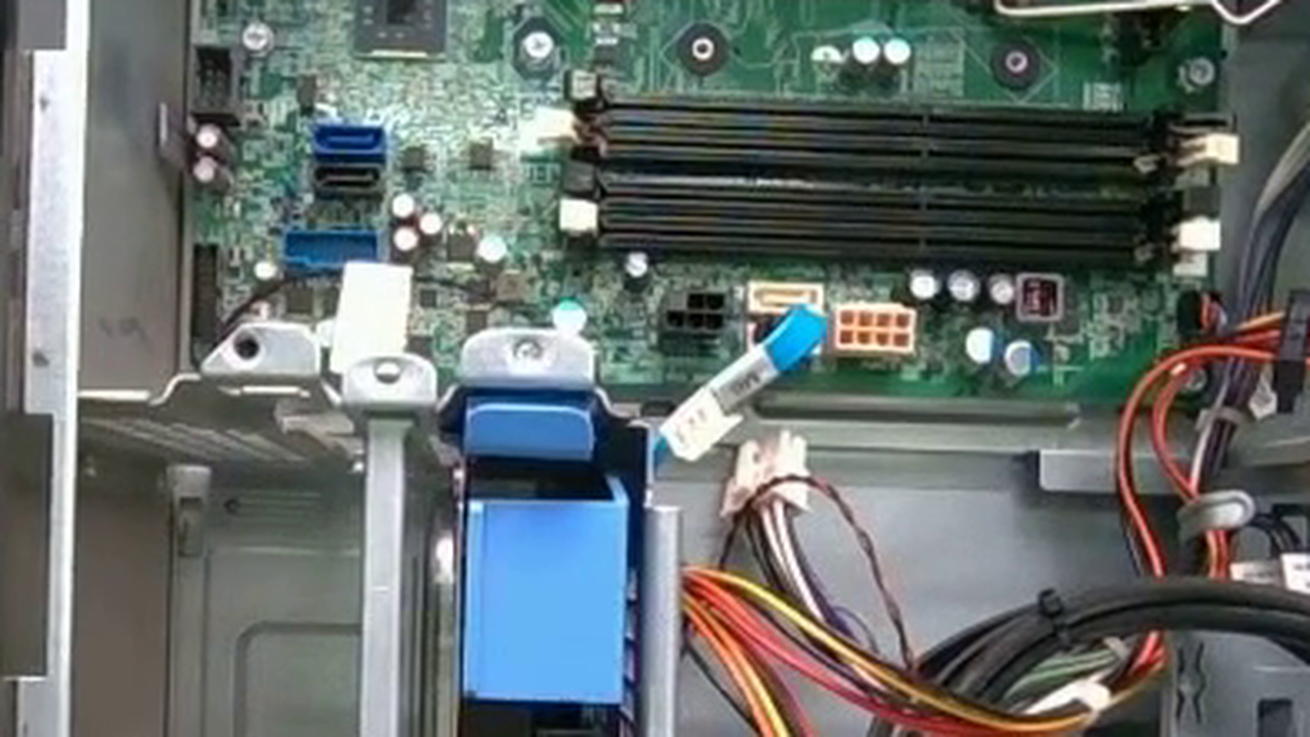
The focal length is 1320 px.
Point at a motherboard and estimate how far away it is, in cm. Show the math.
Location: (591, 28)
Edge pixels: (195, 66), (1221, 66)
Size in the image = 1221 - 195 = 1026 px
True size: about 24.4 cm
Depth = focal length * true size / size in the image = 1320 * 24.4 / 1026 = 31.4 cm
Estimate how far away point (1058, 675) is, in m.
0.307
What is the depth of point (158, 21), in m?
0.285
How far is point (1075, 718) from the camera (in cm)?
27.0
